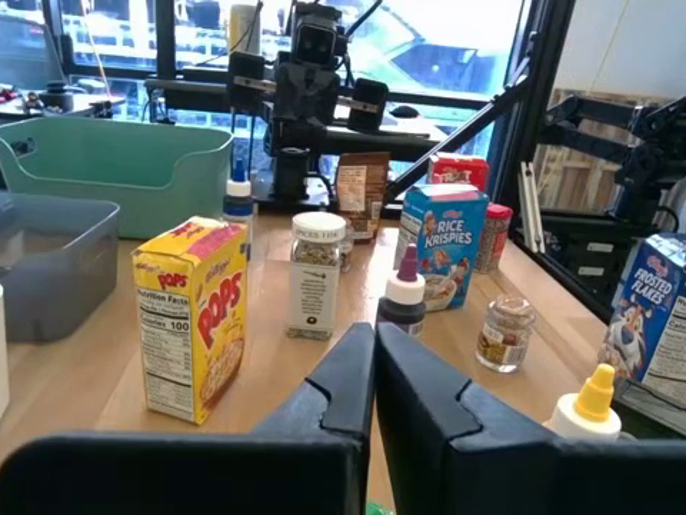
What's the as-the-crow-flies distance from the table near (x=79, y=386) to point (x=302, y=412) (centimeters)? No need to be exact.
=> 34 centimeters
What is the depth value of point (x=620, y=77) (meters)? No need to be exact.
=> 3.29 meters
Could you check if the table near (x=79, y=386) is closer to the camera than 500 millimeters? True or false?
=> true
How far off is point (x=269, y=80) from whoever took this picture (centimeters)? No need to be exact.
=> 57 centimeters
